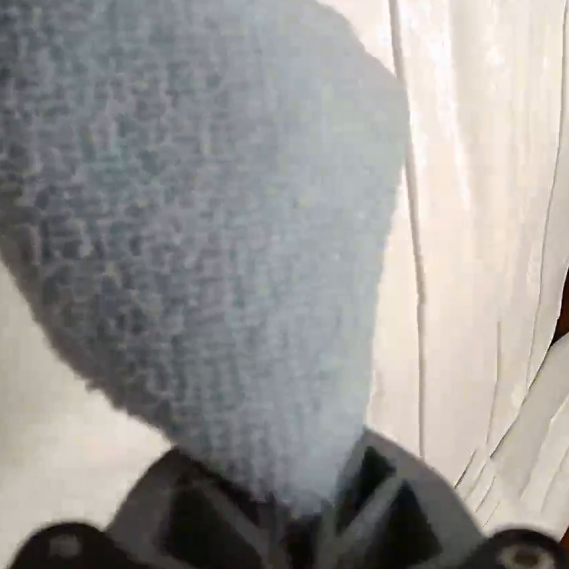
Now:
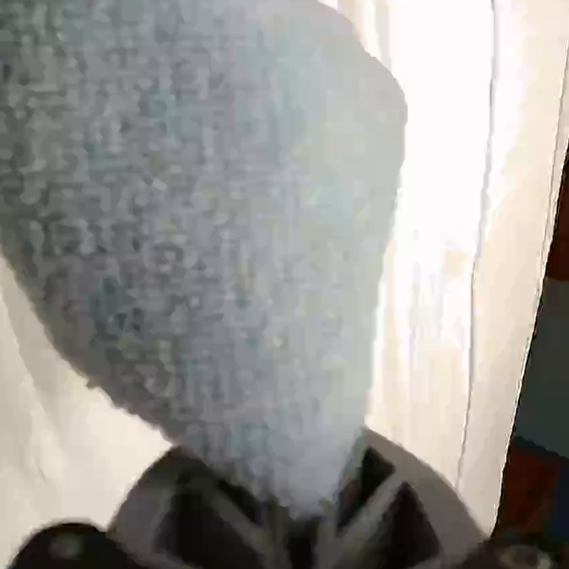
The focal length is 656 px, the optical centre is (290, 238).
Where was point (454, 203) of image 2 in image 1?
out of view
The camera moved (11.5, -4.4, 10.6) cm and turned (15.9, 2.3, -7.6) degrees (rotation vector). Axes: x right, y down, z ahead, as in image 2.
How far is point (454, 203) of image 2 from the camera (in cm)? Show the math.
Same point in image 1: out of view, so can't triangulate
Depth: about 57.2 cm
